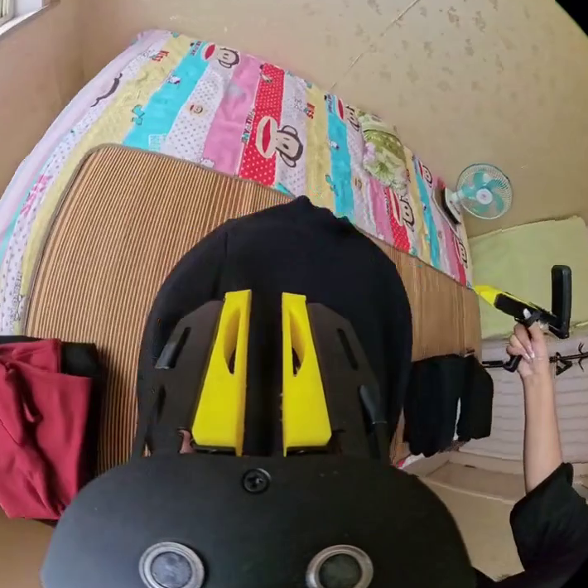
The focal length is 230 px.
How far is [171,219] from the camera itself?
472 mm

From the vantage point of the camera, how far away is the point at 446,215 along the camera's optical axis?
50.55 inches

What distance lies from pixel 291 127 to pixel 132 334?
843 millimetres

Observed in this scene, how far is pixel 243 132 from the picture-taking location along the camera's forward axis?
630mm

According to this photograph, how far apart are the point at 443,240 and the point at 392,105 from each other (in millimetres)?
784

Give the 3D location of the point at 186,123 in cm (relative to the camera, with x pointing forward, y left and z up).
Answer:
(53.4, 30.0, 50.7)

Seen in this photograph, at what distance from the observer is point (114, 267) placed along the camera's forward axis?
38.8cm

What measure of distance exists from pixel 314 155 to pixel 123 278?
0.73 metres

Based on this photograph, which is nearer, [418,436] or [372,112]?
[418,436]

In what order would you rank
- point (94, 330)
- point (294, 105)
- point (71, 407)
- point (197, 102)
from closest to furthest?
point (71, 407) < point (94, 330) < point (197, 102) < point (294, 105)

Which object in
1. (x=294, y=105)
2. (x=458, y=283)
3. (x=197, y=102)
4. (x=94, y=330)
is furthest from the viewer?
(x=458, y=283)

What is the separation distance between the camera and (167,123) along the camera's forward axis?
1.649 ft

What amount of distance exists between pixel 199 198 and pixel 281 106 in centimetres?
58.9

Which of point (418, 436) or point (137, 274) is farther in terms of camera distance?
point (418, 436)

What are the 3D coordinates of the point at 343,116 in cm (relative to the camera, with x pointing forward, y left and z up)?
(94.1, -26.3, 85.8)

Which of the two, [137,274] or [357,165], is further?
[357,165]

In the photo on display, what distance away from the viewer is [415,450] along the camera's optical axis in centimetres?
68.9

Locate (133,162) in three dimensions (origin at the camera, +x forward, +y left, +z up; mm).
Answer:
(437, 387, 332)

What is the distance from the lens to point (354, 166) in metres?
0.89

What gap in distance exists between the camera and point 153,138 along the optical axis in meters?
0.47

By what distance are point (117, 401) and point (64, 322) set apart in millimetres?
193

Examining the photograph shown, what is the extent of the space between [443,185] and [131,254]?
6.067ft

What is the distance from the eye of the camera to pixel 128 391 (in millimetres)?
362
